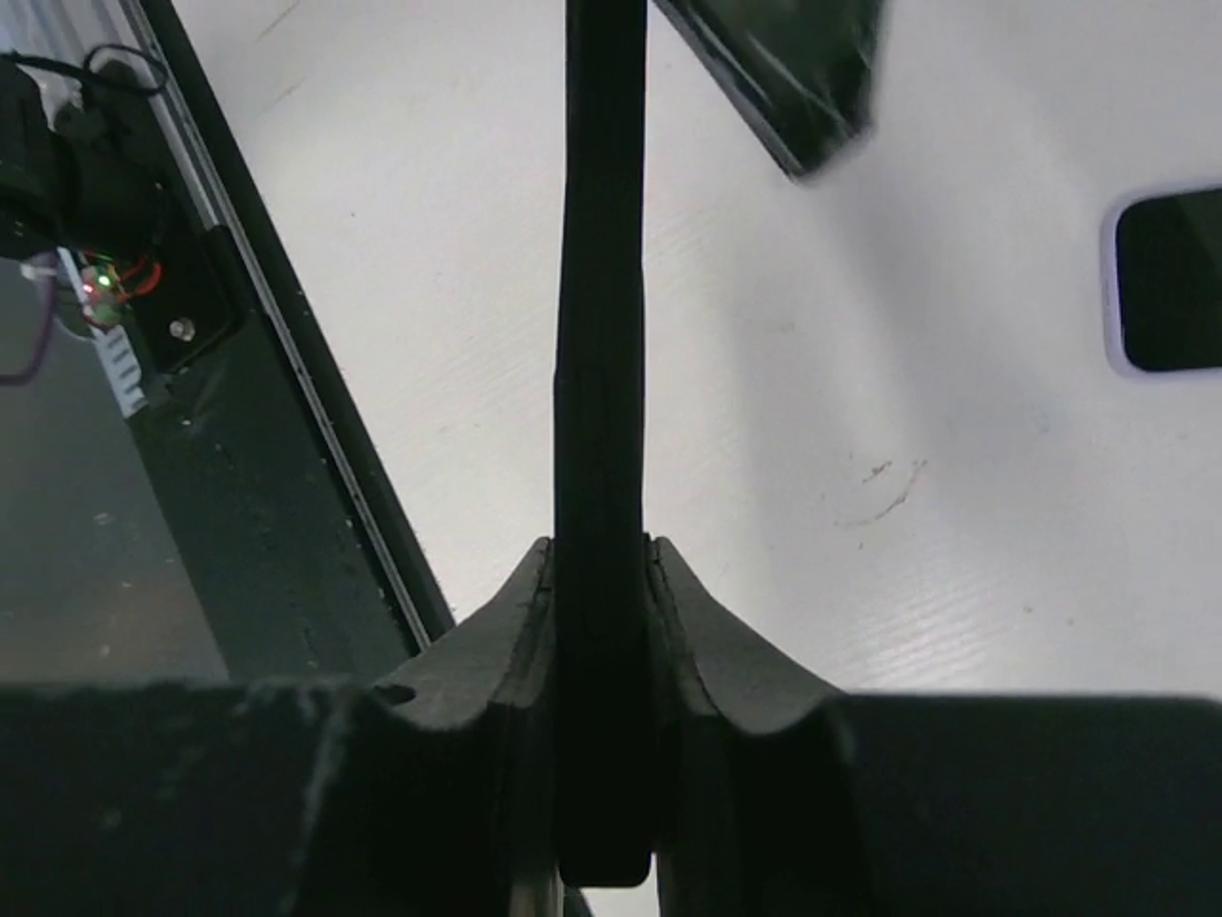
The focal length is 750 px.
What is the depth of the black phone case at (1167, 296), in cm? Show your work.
Actual size ~ 7.0 cm
Endpoints: (1167, 195), (1167, 371)
Apparent size = 371 - 195 = 176 px
Depth = focal length * actual size / apparent size = 750 * 7.0 / 176 = 29.8 cm
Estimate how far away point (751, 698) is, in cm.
7.2
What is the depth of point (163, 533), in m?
0.47
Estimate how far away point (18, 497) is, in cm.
51.5
